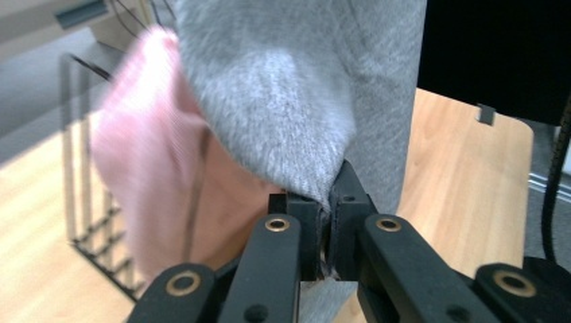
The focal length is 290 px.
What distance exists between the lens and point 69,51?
1.710m

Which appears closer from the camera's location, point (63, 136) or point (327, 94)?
point (327, 94)

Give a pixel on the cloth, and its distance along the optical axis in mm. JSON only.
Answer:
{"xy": [283, 88], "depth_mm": 90}

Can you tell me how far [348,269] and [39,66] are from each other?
212.2cm

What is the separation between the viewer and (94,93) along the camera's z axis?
1.454 metres

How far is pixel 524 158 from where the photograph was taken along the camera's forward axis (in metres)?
0.403

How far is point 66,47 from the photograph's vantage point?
5.709 ft

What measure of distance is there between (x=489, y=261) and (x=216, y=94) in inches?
13.35

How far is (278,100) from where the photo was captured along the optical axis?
0.293ft

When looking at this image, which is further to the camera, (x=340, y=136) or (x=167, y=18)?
(x=167, y=18)

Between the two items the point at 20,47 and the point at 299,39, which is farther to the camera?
the point at 20,47

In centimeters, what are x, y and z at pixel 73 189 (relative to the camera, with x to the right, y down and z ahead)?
(-26.5, 3.4, 36.2)

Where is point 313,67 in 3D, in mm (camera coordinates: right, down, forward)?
(9, -31, 97)

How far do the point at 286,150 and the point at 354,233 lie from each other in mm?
31

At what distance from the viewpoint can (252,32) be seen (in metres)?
0.090

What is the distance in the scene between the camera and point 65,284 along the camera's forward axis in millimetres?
287

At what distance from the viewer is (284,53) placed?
0.304ft

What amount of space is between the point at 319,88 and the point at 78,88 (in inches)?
70.17
